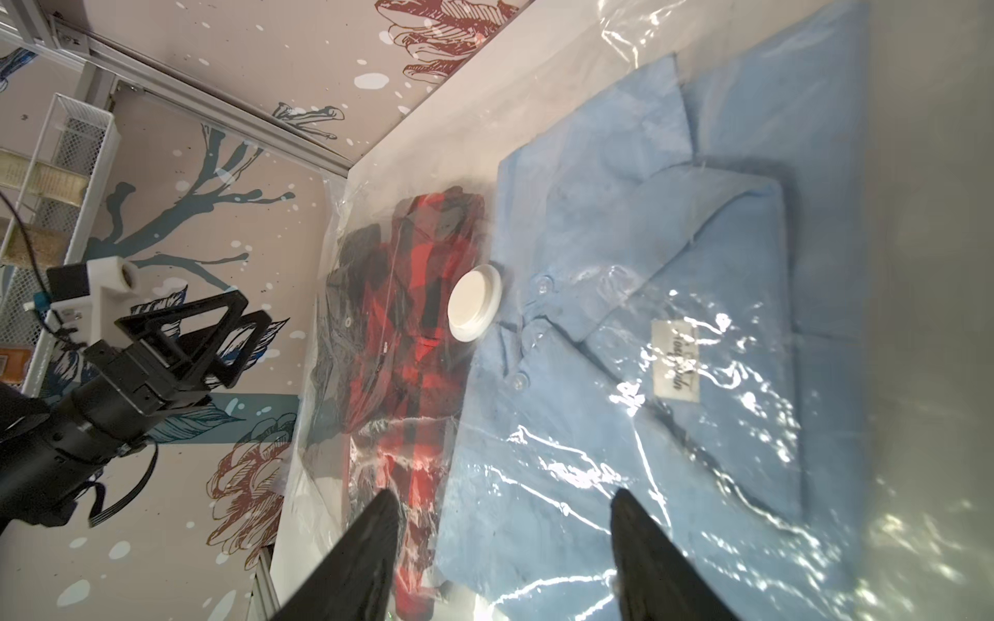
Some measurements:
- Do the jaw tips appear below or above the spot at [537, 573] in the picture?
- above
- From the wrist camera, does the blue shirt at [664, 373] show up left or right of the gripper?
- right
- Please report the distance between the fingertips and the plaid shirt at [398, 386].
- approx. 0.229 metres
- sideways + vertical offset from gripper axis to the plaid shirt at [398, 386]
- 0.087 metres left / 0.107 metres down
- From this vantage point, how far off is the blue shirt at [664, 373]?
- approx. 0.164 metres
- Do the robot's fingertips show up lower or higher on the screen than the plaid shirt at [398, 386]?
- lower
